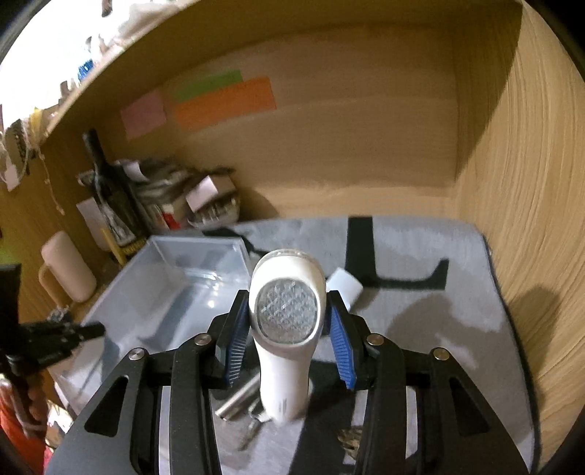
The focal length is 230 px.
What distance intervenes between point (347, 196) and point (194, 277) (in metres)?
0.304

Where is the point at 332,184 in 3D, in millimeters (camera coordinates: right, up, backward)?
(84, 108, -402)

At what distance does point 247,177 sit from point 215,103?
6.47 inches

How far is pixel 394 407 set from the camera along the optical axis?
0.142ft

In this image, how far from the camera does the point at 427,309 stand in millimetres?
211

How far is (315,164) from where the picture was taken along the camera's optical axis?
0.389 metres

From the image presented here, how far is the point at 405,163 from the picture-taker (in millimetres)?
341

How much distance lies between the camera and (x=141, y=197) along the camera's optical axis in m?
0.361

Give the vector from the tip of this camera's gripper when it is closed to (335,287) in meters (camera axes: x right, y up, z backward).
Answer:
(0.050, -0.010, -0.102)

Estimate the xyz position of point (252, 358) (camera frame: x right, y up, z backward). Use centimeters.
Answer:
(-3.5, -12.0, -21.1)

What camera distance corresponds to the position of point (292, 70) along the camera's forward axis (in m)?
0.290

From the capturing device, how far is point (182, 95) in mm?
344

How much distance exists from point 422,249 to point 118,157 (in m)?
0.721

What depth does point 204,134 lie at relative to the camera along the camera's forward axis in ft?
1.289

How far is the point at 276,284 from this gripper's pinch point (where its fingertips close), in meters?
0.029

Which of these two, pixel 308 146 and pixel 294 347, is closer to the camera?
pixel 294 347

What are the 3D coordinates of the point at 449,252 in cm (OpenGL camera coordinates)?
(22.7, -1.3, -25.5)

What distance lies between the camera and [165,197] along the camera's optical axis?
1.207 ft

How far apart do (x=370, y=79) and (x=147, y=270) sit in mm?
453

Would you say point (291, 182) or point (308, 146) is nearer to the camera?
point (308, 146)

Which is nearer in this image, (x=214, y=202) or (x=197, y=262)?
(x=197, y=262)

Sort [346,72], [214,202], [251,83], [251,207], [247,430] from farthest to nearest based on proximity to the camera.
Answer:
[251,207] → [214,202] → [251,83] → [346,72] → [247,430]

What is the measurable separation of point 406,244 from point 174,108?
1.624 feet

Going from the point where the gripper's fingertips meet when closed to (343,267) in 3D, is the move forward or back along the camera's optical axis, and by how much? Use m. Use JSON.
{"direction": "forward", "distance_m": 0.164}

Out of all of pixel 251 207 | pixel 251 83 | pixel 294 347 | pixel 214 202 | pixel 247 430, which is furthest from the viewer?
pixel 251 207

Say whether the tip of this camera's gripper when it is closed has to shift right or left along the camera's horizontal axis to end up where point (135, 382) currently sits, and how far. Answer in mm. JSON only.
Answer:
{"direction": "left", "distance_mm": 47}

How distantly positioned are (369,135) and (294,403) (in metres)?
0.381
